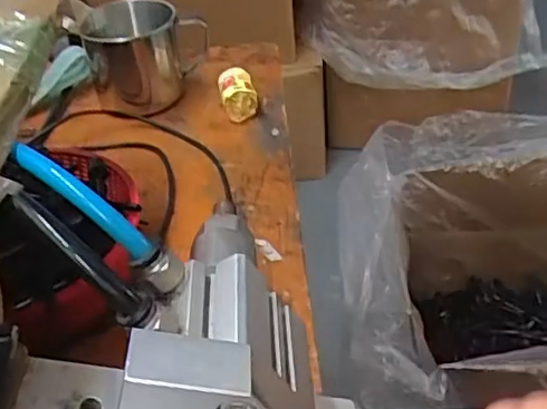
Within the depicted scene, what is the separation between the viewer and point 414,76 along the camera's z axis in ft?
4.666

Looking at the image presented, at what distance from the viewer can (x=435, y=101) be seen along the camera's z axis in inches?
69.16

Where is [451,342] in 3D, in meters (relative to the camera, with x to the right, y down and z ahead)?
(0.250, 0.195, 0.946)

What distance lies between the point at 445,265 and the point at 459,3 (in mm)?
560

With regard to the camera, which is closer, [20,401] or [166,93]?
[20,401]

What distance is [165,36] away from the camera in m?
0.489

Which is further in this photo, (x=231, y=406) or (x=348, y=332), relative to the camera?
(x=348, y=332)

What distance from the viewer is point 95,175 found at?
0.372 m

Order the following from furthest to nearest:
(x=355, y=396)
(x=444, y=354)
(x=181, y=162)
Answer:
1. (x=444, y=354)
2. (x=355, y=396)
3. (x=181, y=162)

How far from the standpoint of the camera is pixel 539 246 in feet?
3.289

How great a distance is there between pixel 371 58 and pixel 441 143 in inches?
21.63

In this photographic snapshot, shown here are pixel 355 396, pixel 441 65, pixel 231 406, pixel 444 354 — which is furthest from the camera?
pixel 441 65

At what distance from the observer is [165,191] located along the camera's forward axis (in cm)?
43.3

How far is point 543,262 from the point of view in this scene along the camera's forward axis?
1023 mm

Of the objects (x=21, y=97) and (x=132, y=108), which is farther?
(x=132, y=108)

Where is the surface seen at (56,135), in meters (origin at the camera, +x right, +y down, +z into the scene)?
(-0.162, -0.052, 0.491)

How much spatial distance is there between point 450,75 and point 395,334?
35.21 inches

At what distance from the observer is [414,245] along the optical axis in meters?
0.996

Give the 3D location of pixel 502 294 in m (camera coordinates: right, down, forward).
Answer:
(0.355, 0.140, 1.043)

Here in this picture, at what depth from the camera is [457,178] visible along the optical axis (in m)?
0.891

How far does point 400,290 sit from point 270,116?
1.081ft

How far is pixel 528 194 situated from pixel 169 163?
62.7cm

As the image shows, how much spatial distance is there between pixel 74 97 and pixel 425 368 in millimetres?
452
